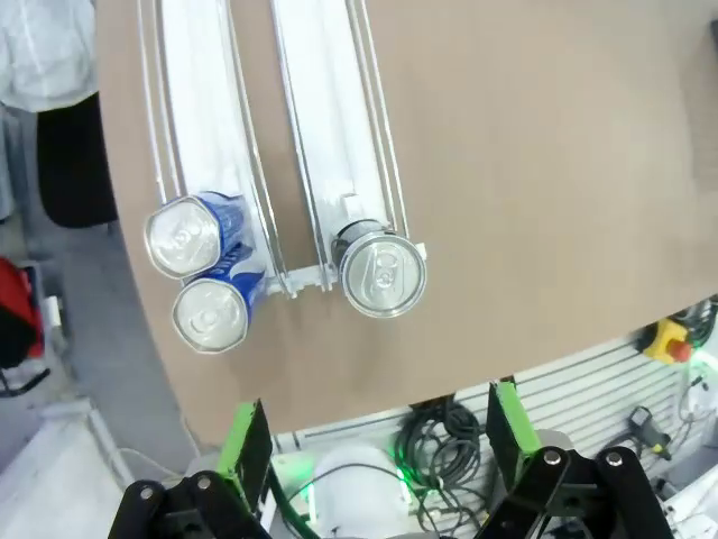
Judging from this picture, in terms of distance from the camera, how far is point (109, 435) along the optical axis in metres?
1.35

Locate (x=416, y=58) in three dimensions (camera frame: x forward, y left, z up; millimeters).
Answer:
(352, -49, 226)

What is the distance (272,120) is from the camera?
1.140ft

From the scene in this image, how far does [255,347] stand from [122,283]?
3.636ft

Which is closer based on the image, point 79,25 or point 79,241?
point 79,25

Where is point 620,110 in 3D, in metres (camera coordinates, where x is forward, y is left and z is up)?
(0.393, -0.309, 0.218)

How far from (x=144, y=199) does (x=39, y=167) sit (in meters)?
0.71

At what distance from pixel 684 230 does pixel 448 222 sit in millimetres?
374

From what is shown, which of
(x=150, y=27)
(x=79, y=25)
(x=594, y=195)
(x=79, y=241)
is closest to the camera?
(x=150, y=27)

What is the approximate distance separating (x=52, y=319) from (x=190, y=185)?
1201mm

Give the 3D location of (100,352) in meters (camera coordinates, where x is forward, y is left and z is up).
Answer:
(1.273, 0.992, -0.230)

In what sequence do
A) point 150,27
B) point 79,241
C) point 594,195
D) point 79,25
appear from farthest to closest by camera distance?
point 79,241 > point 79,25 > point 594,195 > point 150,27

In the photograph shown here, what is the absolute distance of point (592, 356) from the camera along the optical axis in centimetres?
63.5

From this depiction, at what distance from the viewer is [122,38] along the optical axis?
0.989 feet

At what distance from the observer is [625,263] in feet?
1.46

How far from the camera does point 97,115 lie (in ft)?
2.33

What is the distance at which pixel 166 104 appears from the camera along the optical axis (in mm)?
328

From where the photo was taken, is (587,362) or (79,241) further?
(79,241)

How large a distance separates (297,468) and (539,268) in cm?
45.8

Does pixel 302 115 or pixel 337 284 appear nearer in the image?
pixel 302 115

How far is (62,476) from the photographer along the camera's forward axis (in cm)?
104.1

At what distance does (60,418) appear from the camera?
1297mm

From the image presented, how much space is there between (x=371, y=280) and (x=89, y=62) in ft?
2.50
